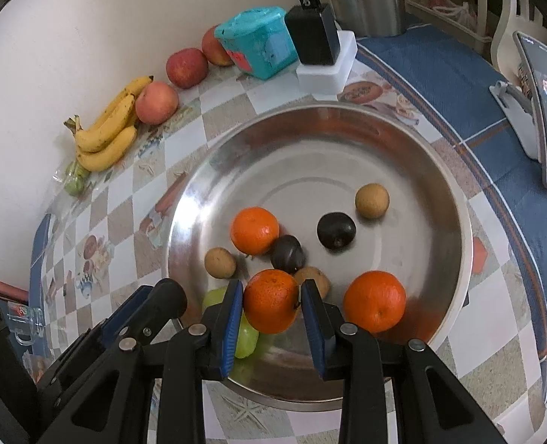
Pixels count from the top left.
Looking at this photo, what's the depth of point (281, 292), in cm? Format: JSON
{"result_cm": 11.7}
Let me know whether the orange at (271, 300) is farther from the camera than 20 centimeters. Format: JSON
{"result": false}
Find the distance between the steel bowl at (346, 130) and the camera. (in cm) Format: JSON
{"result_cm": 17.7}
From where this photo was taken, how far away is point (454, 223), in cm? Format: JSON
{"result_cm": 11.5}
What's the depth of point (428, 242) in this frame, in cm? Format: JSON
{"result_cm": 13.6}
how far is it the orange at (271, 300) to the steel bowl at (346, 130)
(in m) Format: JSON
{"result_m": 0.147}
